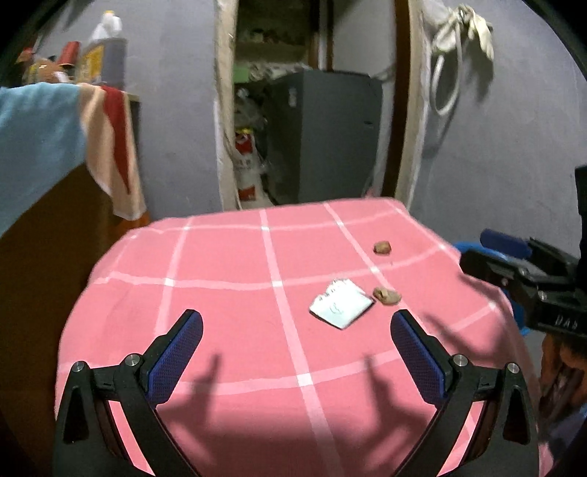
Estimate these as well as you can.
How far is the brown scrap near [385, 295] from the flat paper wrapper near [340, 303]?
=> 47 millimeters
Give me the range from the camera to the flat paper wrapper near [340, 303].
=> 178 millimeters
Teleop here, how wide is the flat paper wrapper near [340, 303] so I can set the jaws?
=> 42 millimeters
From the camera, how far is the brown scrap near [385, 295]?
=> 190 millimeters
